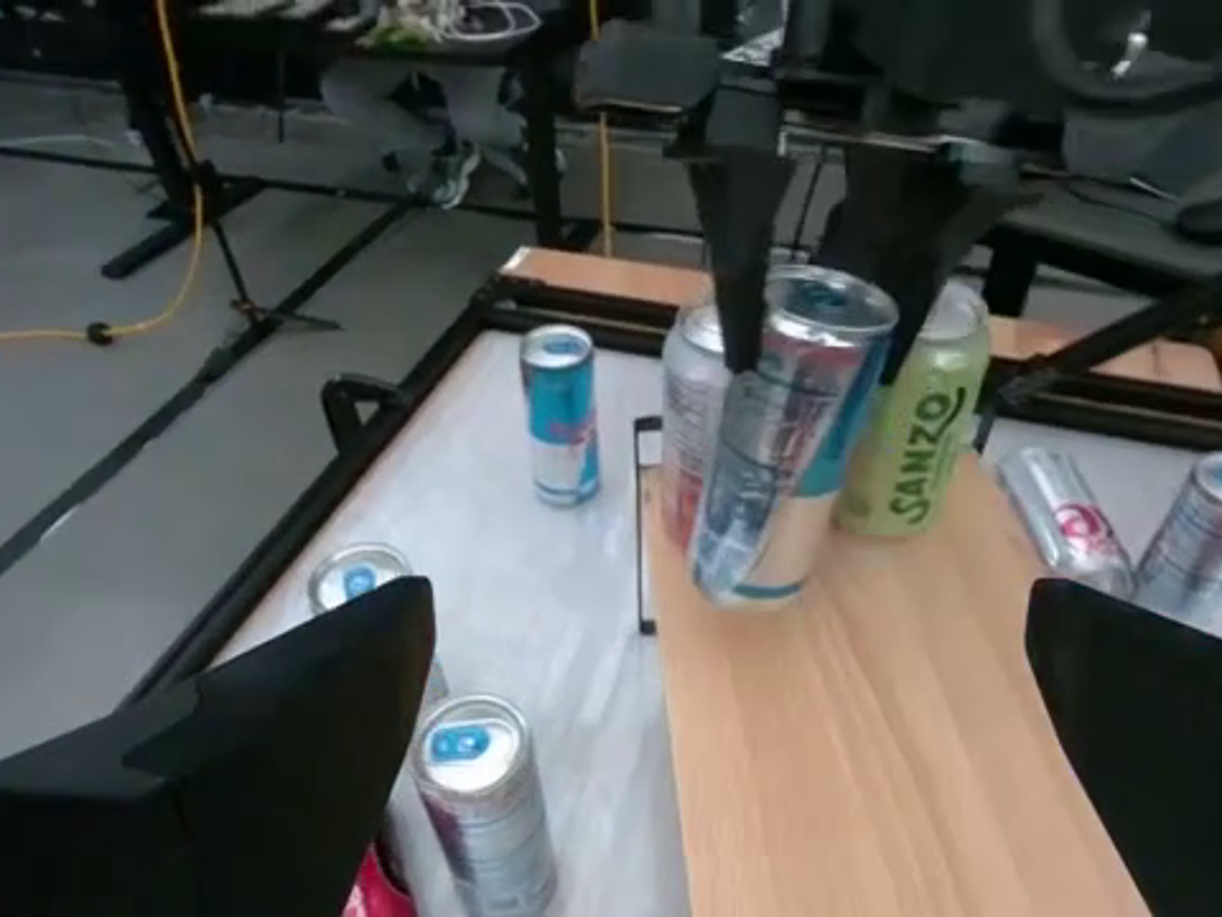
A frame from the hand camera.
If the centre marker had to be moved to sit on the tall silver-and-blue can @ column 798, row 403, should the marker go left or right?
right

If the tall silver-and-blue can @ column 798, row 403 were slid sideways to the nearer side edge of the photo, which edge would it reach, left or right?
right

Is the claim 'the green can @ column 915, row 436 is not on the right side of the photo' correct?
no

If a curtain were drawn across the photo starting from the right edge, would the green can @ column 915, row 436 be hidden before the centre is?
yes

